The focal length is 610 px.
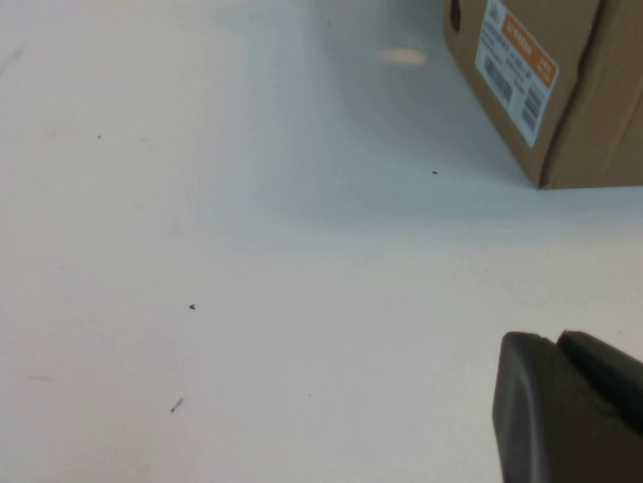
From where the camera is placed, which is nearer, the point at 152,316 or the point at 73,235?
the point at 152,316

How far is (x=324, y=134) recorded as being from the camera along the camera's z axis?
39.4 cm

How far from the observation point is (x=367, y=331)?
0.903ft

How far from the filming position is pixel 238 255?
0.307 meters

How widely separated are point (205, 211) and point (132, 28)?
0.797 ft

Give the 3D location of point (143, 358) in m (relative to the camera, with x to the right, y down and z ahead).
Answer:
(-0.073, 0.044, 0.258)

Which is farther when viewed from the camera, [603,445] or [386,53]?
[386,53]

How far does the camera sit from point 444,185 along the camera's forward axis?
1.181ft

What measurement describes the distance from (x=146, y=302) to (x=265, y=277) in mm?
57

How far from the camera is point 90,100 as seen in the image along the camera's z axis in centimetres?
40.9

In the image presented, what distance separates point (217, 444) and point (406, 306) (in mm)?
108

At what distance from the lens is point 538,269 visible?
1.021 feet

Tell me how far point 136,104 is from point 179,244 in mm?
145

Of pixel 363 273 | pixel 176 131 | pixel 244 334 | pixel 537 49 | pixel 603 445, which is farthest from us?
pixel 176 131

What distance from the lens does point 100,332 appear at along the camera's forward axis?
267mm

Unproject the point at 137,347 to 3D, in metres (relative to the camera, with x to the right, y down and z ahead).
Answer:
(-0.077, 0.040, 0.262)

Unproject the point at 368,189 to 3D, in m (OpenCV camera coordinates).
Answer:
(0.029, -0.038, 0.353)

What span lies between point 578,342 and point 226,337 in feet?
0.605

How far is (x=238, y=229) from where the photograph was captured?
0.322 metres

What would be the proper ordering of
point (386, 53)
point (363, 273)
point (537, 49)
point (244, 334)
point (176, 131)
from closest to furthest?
point (244, 334) < point (363, 273) < point (537, 49) < point (176, 131) < point (386, 53)

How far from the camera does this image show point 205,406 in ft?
0.798

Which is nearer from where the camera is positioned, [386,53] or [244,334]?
[244,334]

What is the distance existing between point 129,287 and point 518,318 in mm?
183
